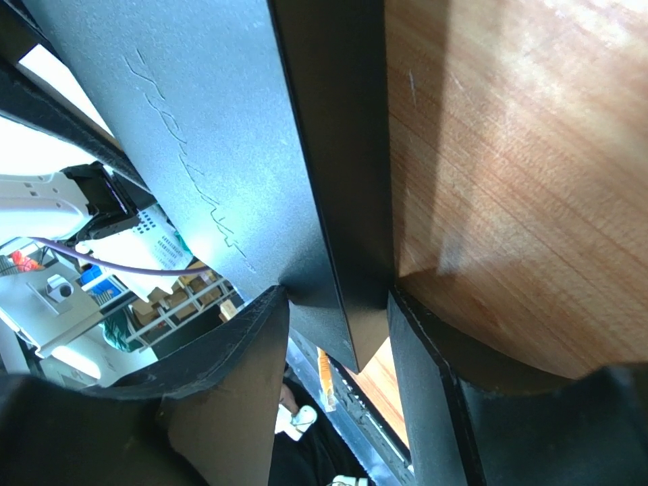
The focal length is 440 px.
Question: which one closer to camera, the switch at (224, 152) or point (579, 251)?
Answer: Point (579, 251)

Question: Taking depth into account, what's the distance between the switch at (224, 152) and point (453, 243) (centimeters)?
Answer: 6 centimeters

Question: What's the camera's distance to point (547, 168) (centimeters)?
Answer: 6 centimeters

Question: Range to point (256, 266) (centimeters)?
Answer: 15 centimeters

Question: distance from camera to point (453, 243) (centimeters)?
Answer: 10 centimeters

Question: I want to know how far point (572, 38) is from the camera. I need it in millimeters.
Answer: 49 millimeters

